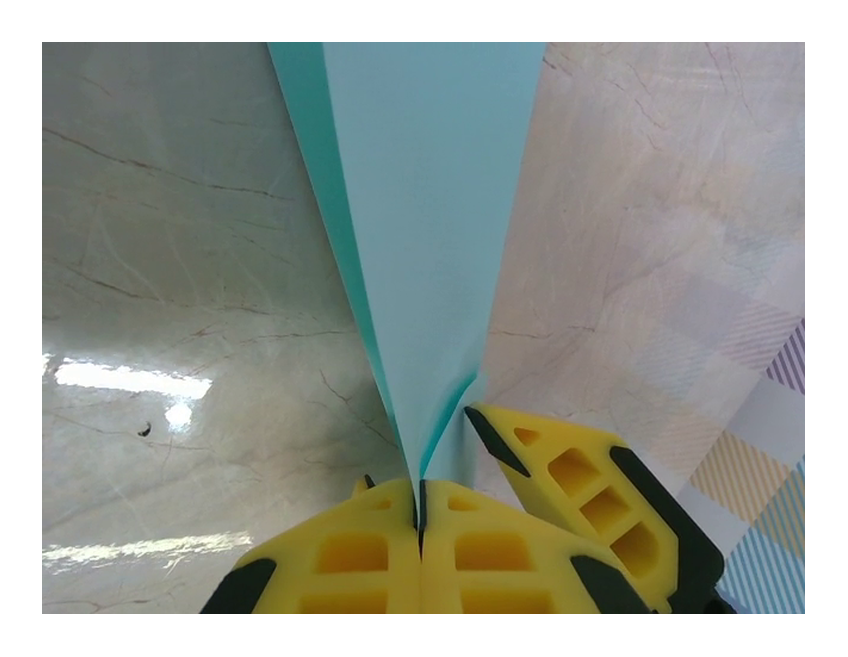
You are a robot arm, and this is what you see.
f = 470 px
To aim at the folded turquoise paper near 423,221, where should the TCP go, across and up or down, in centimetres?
That's 0.1cm right and 4.4cm up.
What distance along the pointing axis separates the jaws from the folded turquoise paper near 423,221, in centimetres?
Looks like 5.5cm.
